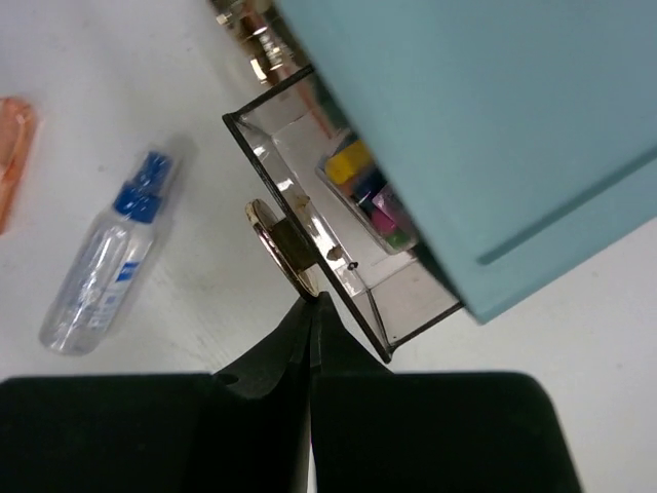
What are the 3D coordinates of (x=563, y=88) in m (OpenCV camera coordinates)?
(0.059, -0.041, 0.102)

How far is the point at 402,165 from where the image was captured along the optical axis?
4.05 inches

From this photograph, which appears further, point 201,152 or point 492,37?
point 201,152

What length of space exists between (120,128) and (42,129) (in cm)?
4.6

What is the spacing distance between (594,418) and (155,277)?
316mm

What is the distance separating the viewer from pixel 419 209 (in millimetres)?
105

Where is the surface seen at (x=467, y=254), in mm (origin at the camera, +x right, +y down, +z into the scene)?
(36, 1, 108)

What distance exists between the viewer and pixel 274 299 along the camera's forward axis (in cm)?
26.0

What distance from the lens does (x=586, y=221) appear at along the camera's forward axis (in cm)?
10.5

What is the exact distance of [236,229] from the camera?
251 mm

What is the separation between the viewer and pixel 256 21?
182 millimetres

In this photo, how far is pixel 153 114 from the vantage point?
0.779ft

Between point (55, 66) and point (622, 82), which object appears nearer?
point (622, 82)

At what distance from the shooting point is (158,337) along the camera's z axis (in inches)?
10.35

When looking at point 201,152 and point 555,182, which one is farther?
point 201,152

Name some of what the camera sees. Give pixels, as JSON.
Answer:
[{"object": "clear drawer", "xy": [411, 293]}]

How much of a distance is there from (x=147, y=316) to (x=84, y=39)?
0.168 meters

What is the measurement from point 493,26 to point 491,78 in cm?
1.2
